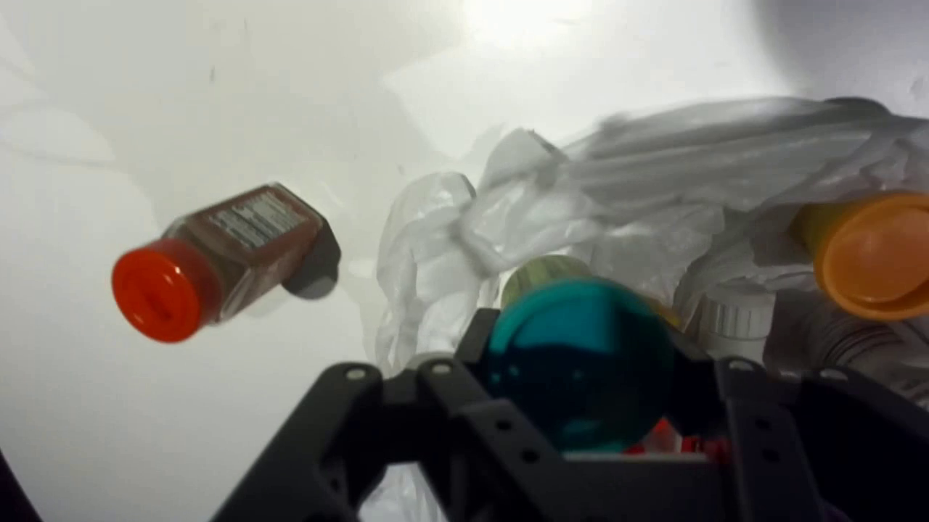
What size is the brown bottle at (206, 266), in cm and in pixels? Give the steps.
Physical span ~ 10.6 cm
Edges: (127, 318), (304, 202)
Span in the image = sqrt((304 - 127)**2 + (318 - 202)**2) = 212 px
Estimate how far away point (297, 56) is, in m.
0.288
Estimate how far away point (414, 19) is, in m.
0.267
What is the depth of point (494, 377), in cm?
14.7
